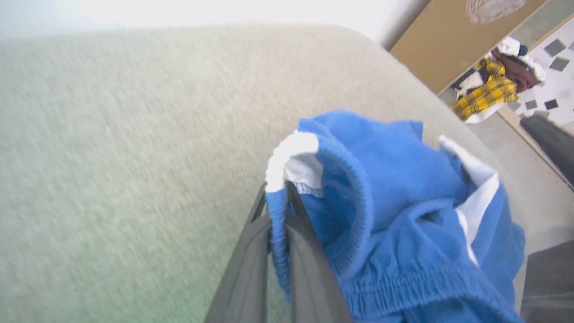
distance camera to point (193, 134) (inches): 6.2
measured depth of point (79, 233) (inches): 4.0
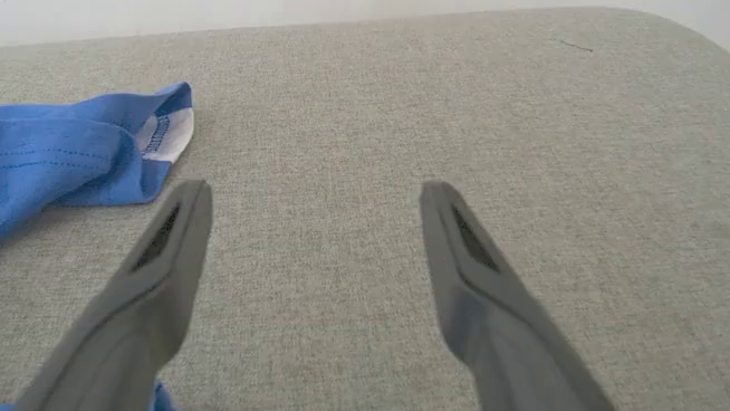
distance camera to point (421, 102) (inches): 11.5
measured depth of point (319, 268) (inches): 8.1
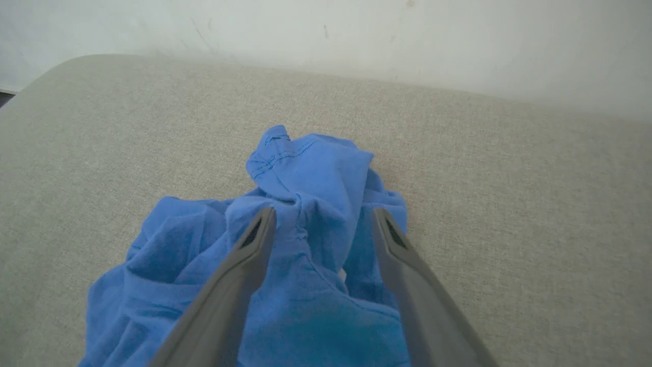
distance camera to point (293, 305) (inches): 4.5
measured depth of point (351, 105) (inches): 11.2
